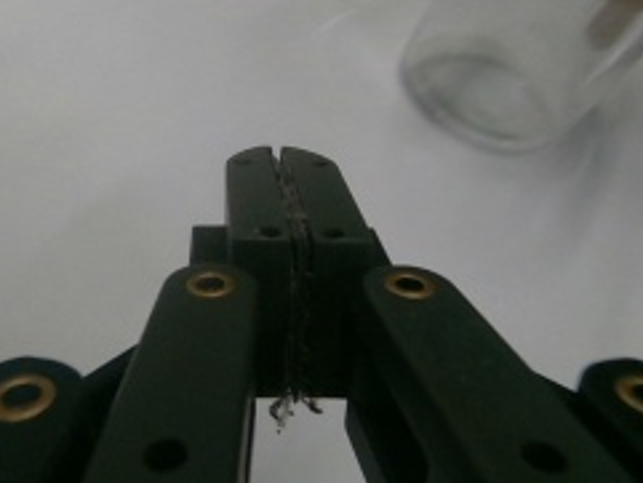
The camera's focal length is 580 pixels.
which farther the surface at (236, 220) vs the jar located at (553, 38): jar located at (553, 38)
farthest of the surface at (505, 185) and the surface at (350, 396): surface at (505, 185)
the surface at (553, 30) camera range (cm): 21
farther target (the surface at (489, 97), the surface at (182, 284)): surface at (489, 97)
